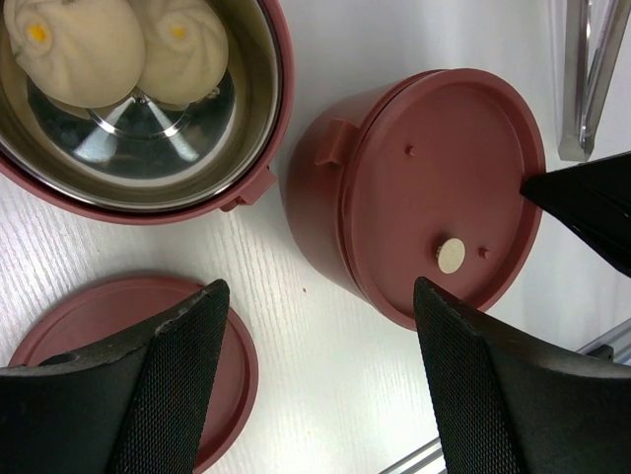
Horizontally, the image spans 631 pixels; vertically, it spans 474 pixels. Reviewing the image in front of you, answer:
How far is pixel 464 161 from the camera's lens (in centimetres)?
22.3

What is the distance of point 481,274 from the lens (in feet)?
0.798

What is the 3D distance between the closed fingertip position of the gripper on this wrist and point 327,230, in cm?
6.2

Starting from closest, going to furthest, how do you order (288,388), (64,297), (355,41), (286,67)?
1. (286,67)
2. (64,297)
3. (355,41)
4. (288,388)

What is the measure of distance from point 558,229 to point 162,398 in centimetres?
46.2

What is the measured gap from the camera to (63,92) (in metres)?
0.174

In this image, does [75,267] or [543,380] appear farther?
[75,267]

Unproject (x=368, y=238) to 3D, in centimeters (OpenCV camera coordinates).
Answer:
(2.4, 0.0, 20.0)

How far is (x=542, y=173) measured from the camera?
0.810ft

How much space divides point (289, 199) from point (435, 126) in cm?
10.7

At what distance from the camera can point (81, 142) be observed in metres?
0.207

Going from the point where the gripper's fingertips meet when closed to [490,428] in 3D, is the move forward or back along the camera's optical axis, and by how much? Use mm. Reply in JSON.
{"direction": "back", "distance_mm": 70}

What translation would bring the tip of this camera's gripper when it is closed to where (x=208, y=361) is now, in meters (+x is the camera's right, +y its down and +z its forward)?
(-0.035, 0.021, -0.026)

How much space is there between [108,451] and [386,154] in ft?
0.544

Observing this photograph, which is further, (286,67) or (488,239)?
(488,239)

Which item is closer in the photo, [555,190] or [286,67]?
[286,67]

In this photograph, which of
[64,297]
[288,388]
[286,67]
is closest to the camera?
[286,67]

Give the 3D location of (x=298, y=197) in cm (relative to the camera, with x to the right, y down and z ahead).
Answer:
(-1.5, -2.6, 24.4)

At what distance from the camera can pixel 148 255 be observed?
241 mm

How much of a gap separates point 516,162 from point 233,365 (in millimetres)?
232

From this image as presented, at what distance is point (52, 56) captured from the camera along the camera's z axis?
0.532ft

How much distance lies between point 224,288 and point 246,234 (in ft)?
0.408

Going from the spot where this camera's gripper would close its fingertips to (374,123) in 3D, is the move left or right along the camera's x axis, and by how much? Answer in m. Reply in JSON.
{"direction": "right", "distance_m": 0.027}

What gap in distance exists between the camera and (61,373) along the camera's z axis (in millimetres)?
63

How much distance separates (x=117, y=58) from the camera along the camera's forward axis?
0.567 ft

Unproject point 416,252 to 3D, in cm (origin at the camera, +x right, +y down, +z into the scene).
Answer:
(5.3, 0.8, 21.7)

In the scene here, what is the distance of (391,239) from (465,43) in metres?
0.222
